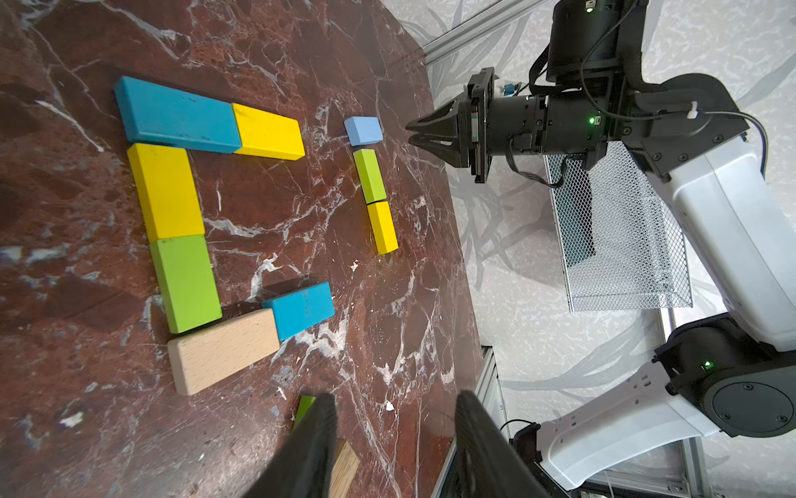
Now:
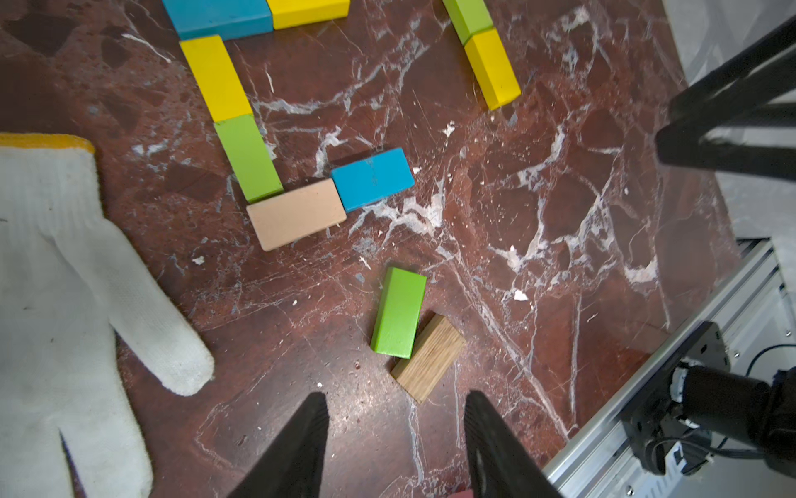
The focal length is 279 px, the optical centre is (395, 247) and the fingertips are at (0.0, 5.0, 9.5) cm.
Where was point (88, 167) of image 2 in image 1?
out of view
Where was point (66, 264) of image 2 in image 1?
out of view
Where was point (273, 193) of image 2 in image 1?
[211, 322]
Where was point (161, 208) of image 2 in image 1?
[26, 343]
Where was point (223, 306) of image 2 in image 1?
[95, 487]
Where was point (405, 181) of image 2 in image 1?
[329, 312]
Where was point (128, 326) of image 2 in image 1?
out of view
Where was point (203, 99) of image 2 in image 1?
[138, 204]
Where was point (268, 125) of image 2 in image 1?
[209, 243]
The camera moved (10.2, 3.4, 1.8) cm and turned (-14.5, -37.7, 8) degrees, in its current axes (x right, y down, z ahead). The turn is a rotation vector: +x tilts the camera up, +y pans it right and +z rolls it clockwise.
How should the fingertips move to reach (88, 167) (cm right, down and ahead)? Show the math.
Same point in image 1: out of view, so can't triangulate
Depth by eye ≈ 16.0 cm
Right of the camera ≈ -17.7 cm
Down from the camera ≈ -4.3 cm
Offset = (right, down, depth) − fingertips = (-17.7, -4.3, 16.0) − (0.0, 5.0, 9.5) = (-17.7, -9.3, 6.5) cm
Is that point where the fingertips would close? no
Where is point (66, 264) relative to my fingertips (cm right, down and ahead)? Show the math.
Same point in image 1: out of view, so can't triangulate
Depth by eye ≈ 15.3 cm
Right of the camera = (x − centre x) × depth ÷ focal length = (66 − 395) × 15.3 ÷ 279 = -18.0 cm
Down from the camera = (y − centre y) × depth ÷ focal length = (264 − 247) × 15.3 ÷ 279 = 0.9 cm
Offset = (right, down, depth) − fingertips = (-18.0, 0.9, 15.3) − (0.0, 5.0, 9.5) = (-18.0, -4.1, 5.8) cm
Is that point where the fingertips would close? no
